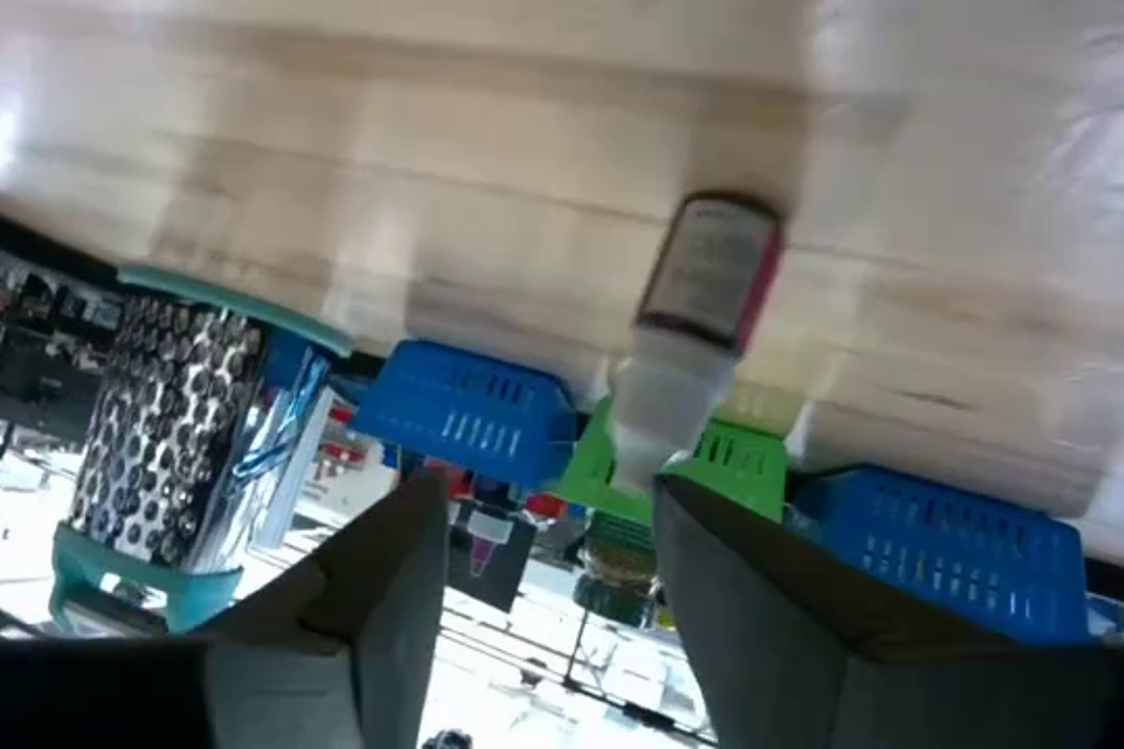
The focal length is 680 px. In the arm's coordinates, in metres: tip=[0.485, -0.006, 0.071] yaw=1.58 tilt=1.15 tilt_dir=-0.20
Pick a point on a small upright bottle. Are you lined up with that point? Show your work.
Small upright bottle: pixel (704, 292)
Where the gripper would land, going straight down: (629, 319)
Gap right in the picture ≈ 0.008 m
Gap up in the picture ≈ 0.007 m
Picture right, in the arm's axes = (cos(yaw), sin(yaw)) = (cos(1.58), sin(1.58)) = (-0.009, 1.000)
Picture up, in the arm's axes = (-sin(yaw), cos(yaw)) = (-1.000, -0.009)
Move = gap right × picture right + gap up × picture up = 0.008 × (-0.009, 1.000) + 0.007 × (-1.000, -0.009) = (-0.007, 0.008) m
Goal = tip + move = (0.485, -0.006) + (-0.007, 0.008) = (0.478, 0.002) m
Length of the move = √((-0.007)² + 0.008²) = 0.011 m
Lined up (within 0.02 m)? 0.011 < 0.02, so yes
